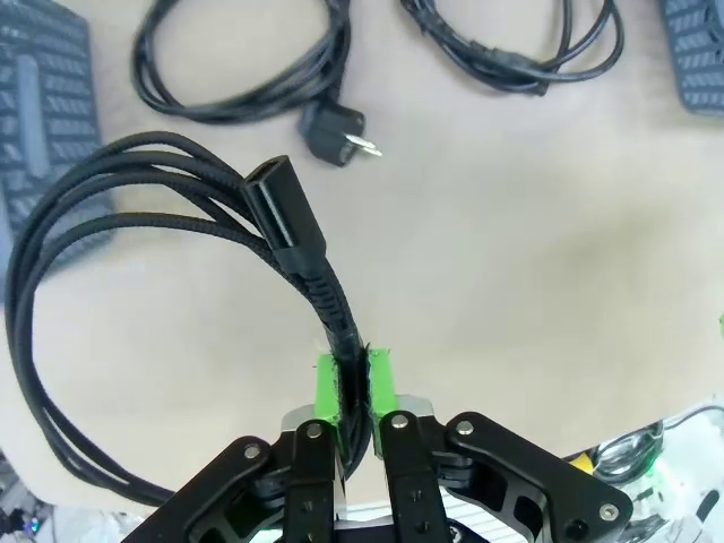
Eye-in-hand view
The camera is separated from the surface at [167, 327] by 30.9 centimeters.
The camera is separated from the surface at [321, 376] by 13.3 centimeters.
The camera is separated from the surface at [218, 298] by 30.1 centimeters.
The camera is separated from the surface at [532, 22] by 23.7 centimeters.
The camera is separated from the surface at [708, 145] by 25.8 centimeters.
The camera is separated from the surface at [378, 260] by 29.3 centimeters.
